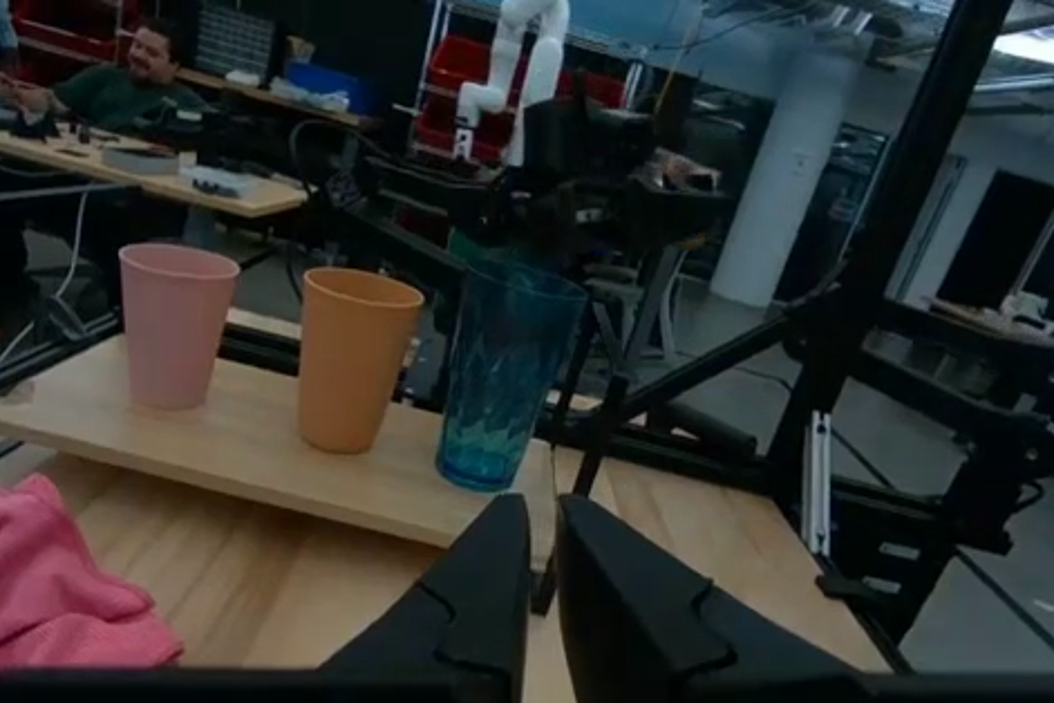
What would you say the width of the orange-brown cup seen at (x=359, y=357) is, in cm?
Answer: The orange-brown cup seen at (x=359, y=357) is roughly 7.2 cm across.
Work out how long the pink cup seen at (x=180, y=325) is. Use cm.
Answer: The longest visible dimension of the pink cup seen at (x=180, y=325) is 12.6 cm.
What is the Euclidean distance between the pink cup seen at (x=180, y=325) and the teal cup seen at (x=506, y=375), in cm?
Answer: In the real scene, the pink cup seen at (x=180, y=325) and the teal cup seen at (x=506, y=375) are separated by 23.3 cm, point to point.
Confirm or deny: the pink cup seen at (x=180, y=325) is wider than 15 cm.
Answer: nope
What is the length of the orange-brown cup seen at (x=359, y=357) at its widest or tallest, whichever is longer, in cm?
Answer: From one end to the other, the orange-brown cup seen at (x=359, y=357) is roughly 13.6 cm.
